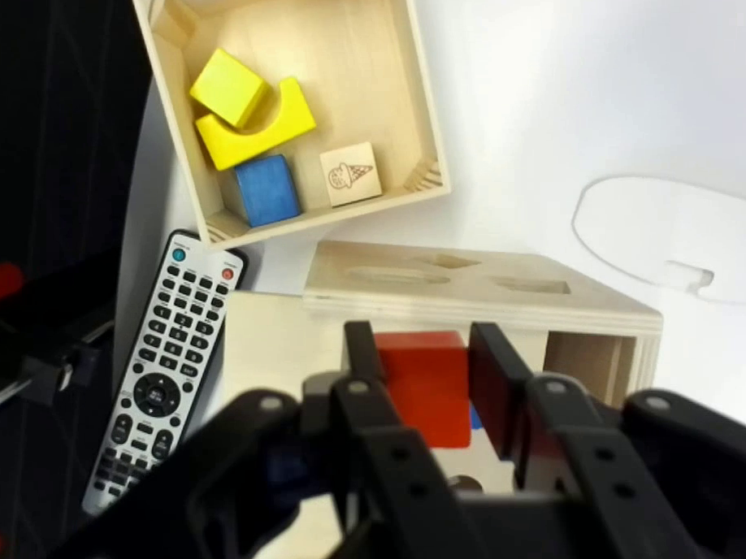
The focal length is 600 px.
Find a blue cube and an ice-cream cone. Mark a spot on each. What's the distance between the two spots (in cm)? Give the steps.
Blue cube: at (267, 190), depth ≈ 34.9 cm
Ice-cream cone: at (354, 172), depth ≈ 33.2 cm
Offset across the image ≈ 5.0 cm
Depth offset = 34.9 - 33.2 = 1.7 cm
Total distance = sqrt(offset across the image^2 + depth offset^2) = sqrt(5.0^2 + 1.7^2) = 5.3 cm
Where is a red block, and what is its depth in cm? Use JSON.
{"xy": [425, 405], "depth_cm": 16.3}
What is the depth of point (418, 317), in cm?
23.3
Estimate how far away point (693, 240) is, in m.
0.355
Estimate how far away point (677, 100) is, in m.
0.339
